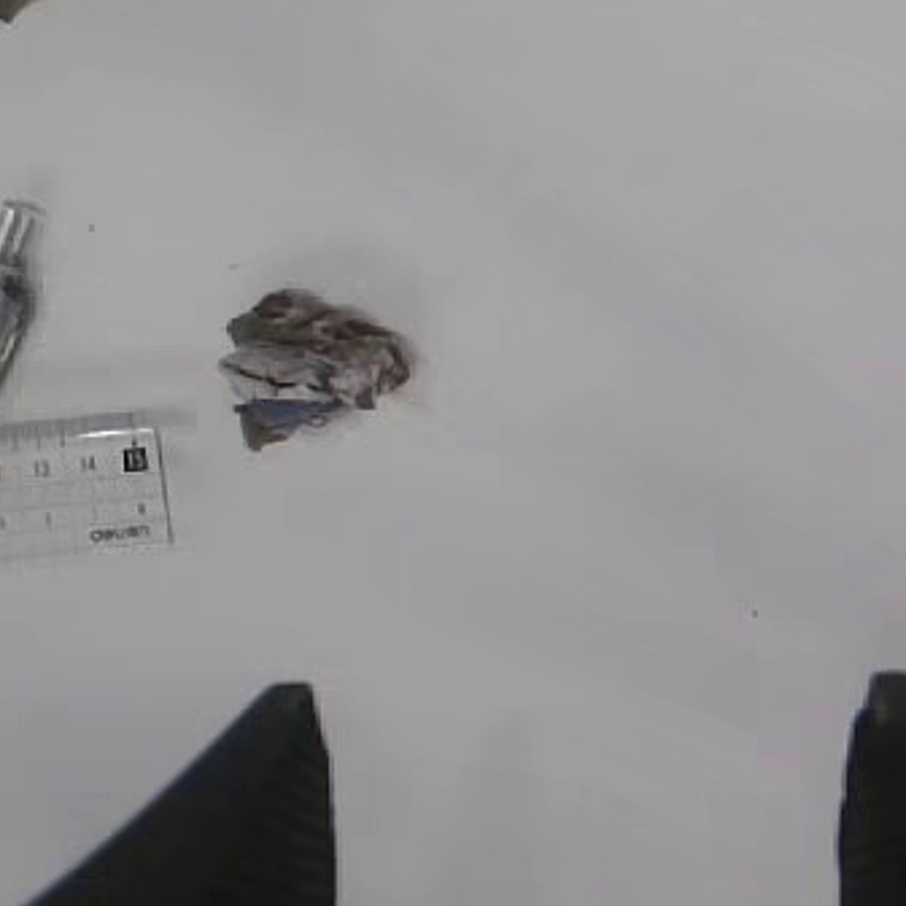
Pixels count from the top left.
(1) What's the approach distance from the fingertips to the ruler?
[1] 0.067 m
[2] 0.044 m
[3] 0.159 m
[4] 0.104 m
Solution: [3]
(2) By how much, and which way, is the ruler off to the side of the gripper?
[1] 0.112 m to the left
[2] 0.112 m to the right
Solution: [1]
